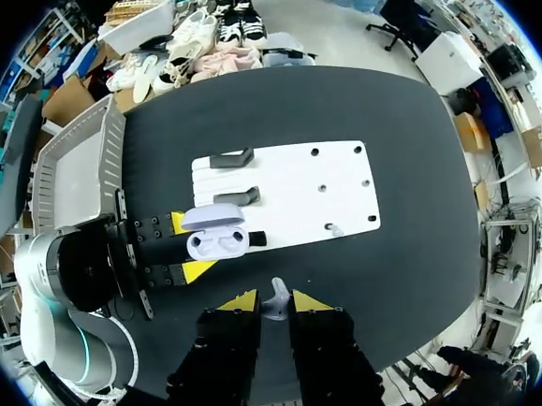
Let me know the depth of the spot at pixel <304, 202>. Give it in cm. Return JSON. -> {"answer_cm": 30.2}
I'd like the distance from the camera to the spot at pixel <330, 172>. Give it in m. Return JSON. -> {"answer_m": 0.309}
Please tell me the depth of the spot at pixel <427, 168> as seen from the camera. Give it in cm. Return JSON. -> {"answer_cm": 33.1}
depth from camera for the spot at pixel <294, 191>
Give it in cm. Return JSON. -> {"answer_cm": 30.3}
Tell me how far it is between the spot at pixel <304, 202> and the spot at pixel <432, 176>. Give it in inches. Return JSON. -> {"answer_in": 12.3}
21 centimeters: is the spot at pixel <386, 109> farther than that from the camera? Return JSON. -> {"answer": true}
